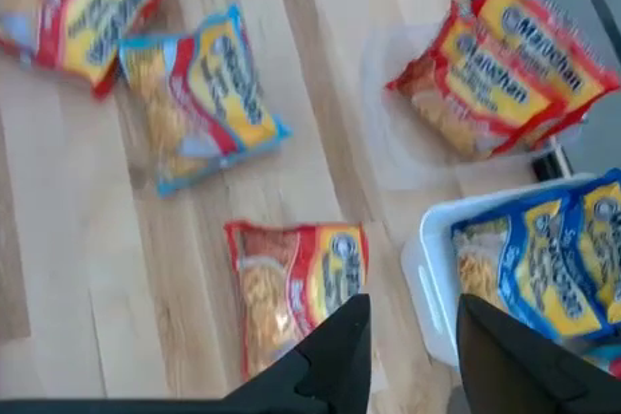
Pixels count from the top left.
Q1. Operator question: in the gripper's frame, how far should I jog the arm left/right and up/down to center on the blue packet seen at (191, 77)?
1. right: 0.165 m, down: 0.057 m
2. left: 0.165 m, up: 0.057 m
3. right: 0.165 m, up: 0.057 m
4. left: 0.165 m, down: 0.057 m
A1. 2. left: 0.165 m, up: 0.057 m

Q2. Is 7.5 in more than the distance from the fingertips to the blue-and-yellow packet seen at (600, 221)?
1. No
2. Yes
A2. 1. No

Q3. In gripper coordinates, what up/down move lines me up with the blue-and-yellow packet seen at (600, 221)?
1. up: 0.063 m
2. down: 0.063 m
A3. 2. down: 0.063 m

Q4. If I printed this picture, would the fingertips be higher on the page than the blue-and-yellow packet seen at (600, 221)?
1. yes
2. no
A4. 2. no

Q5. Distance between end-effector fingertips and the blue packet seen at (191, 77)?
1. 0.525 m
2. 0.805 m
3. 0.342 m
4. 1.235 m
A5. 3. 0.342 m

